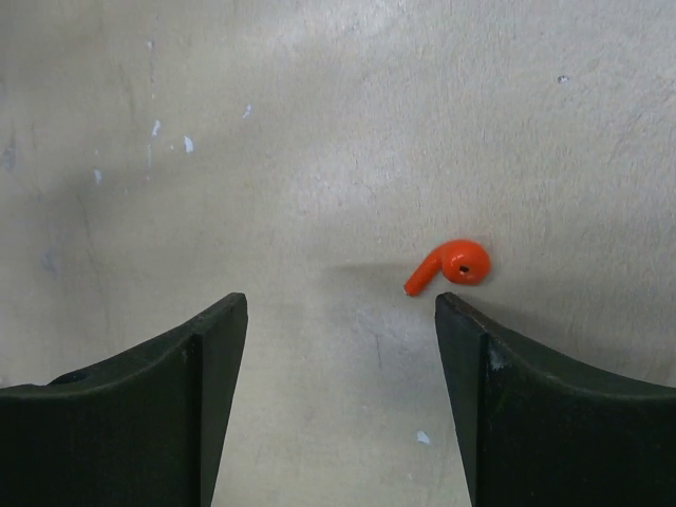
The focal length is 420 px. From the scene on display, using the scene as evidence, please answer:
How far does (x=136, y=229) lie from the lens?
0.22m

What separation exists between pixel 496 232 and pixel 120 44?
0.19 metres

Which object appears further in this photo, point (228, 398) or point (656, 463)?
point (228, 398)

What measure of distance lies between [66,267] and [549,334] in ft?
0.89

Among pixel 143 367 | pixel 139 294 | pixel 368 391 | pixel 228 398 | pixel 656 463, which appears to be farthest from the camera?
pixel 139 294

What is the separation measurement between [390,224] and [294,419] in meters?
0.11

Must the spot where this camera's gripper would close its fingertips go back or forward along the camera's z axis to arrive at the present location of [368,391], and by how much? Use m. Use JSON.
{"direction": "forward", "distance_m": 0.027}

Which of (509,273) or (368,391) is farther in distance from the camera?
(368,391)

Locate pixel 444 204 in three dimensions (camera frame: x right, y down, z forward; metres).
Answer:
(0.035, -0.019, 0.145)

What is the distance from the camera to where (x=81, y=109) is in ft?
0.71

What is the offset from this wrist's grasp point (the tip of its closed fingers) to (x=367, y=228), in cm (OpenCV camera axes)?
(1.0, -2.7, 1.0)

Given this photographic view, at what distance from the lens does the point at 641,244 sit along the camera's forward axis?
0.399ft

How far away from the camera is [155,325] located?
0.754ft

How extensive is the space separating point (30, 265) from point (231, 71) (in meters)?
0.21

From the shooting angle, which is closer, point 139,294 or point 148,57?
point 148,57

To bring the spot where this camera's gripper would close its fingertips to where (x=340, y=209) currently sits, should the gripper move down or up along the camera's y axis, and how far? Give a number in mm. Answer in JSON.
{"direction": "up", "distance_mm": 35}

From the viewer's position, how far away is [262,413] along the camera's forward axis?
8.20 inches

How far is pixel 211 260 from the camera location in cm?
20.0

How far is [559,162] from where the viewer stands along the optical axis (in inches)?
4.97

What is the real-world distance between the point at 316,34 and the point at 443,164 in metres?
0.07

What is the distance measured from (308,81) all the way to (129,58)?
0.10 metres

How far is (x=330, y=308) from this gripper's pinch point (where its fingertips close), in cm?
2.7

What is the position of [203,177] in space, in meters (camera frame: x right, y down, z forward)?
(-0.065, -0.037, 0.191)

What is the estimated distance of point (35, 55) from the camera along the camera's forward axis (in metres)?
0.23

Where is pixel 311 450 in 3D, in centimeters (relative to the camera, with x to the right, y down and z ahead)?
(-1.6, 9.2, 19.9)

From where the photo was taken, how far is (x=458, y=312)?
12.4cm

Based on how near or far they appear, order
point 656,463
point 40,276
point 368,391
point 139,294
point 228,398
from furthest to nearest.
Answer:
point 40,276
point 139,294
point 368,391
point 228,398
point 656,463
